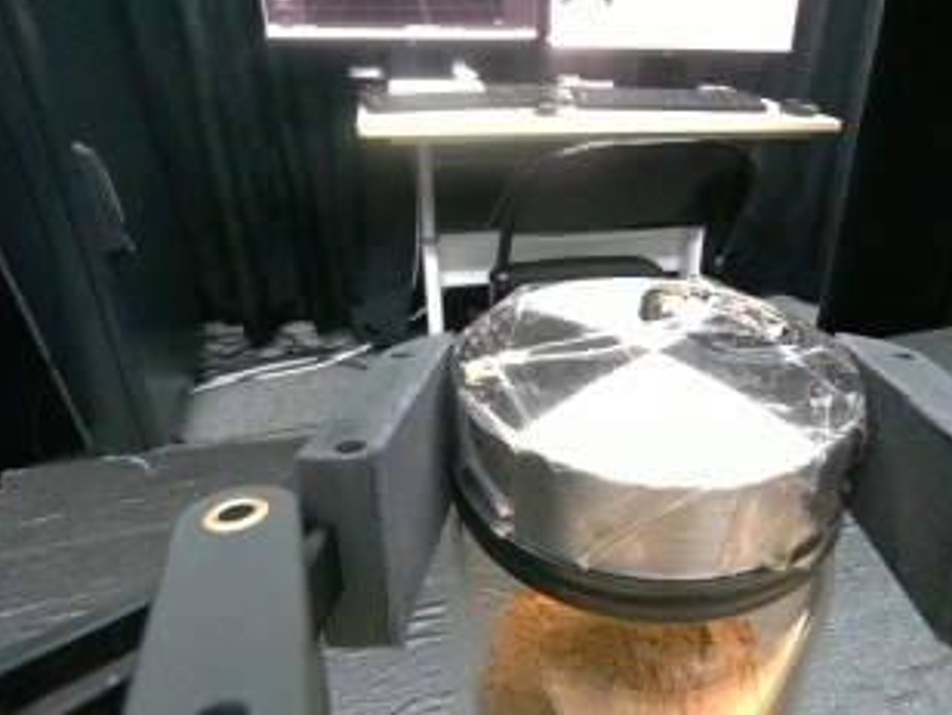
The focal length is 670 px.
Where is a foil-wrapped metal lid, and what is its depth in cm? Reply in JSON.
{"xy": [663, 408], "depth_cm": 8.2}
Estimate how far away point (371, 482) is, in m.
0.070
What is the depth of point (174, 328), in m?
1.692
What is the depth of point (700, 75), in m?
2.018
